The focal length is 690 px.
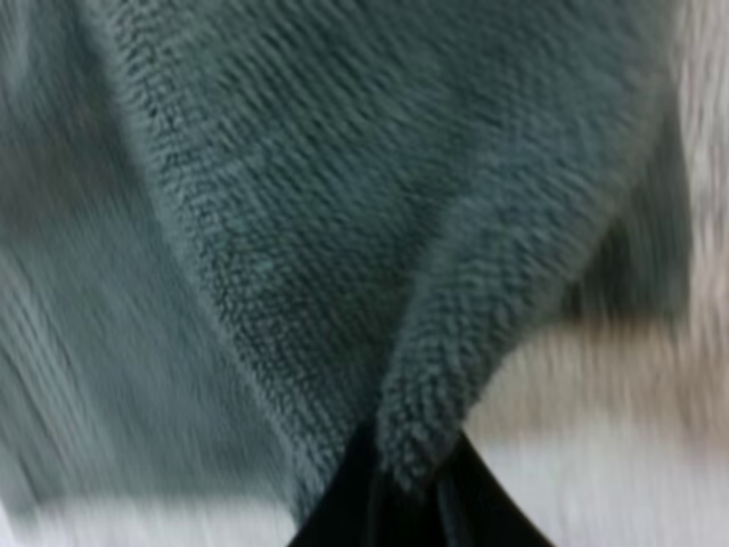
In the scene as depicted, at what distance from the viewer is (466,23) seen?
0.12 metres

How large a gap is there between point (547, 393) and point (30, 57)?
0.427ft

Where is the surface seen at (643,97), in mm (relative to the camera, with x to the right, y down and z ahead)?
(47, -33, 122)

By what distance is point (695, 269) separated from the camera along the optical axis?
133mm

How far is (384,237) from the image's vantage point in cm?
13.0

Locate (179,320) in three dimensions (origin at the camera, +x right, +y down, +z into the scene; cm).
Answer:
(-4.4, 0.8, 15.7)

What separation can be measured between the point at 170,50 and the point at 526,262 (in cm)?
7.9

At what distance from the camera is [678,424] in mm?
139

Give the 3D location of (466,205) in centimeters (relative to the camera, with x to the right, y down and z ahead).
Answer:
(1.7, -1.4, 12.6)

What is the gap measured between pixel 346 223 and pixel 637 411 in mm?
69

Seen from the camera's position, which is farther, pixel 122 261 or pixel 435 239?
pixel 122 261

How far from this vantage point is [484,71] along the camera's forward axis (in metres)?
0.12

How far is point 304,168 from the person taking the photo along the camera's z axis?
13.1cm

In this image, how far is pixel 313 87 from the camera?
129 millimetres

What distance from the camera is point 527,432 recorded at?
0.484 feet

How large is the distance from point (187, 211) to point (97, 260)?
33mm

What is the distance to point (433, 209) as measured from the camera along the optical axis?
0.418ft

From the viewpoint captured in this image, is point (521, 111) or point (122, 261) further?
point (122, 261)

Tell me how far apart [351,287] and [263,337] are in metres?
0.02
